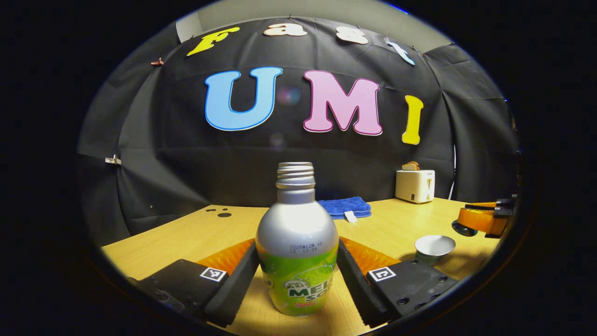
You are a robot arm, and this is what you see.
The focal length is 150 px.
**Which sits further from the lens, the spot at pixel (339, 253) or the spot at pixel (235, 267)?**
The spot at pixel (339, 253).

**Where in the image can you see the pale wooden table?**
(196, 233)

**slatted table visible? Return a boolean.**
False

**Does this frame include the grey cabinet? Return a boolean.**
False

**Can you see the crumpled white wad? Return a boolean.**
False

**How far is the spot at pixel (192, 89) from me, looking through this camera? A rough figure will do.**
18 inches.

